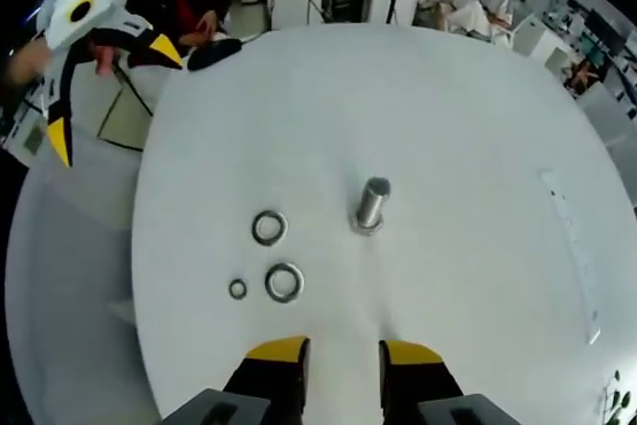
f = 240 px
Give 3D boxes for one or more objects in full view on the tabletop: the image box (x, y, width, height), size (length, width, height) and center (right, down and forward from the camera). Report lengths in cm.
- metal bolt: [351, 177, 39, 58], [2.3, 2.3, 6.5], [4.3, -0.1, 19.8] cm

